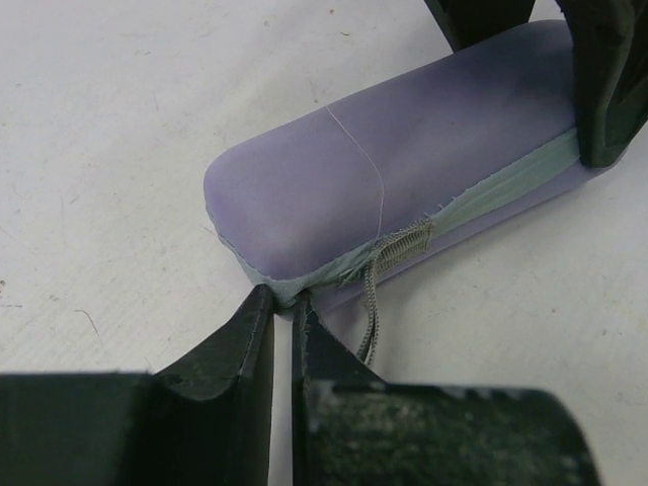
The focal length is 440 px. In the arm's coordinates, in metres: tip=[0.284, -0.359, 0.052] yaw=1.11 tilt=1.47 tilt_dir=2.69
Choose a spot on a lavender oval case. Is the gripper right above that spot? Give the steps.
Lavender oval case: at (376, 181)
Where the gripper would land: (285, 298)
Gap right in the picture ≈ 0.032 m
Gap up in the picture ≈ 0.027 m
Picture right, in the arm's axes = (cos(yaw), sin(yaw)) = (cos(1.11), sin(1.11)) = (0.445, 0.896)
Picture up, in the arm's axes = (-sin(yaw), cos(yaw)) = (-0.896, 0.445)
Move = gap right × picture right + gap up × picture up = 0.032 × (0.445, 0.896) + 0.027 × (-0.896, 0.445) = (-0.010, 0.041) m
Goal = tip + move = (0.284, -0.359) + (-0.010, 0.041) = (0.274, -0.318) m
Length of the move = √((-0.010)² + 0.041²) = 0.042 m
Lined up (within 0.02 m)? 0.042 ≥ 0.02, so no
